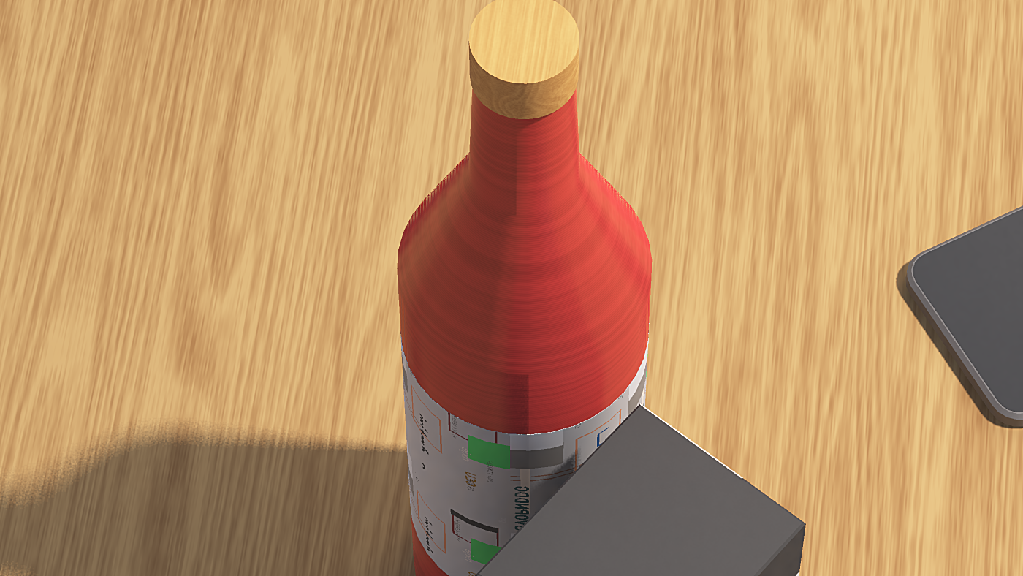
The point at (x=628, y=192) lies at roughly 1.342 m from the camera.
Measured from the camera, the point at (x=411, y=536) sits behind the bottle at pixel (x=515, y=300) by 0.197 m.
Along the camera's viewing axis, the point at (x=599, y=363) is 1.096 m out.
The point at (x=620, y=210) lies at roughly 1.091 m from the camera.
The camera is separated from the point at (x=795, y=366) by 1.304 m.
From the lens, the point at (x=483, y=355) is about 1.086 m away.
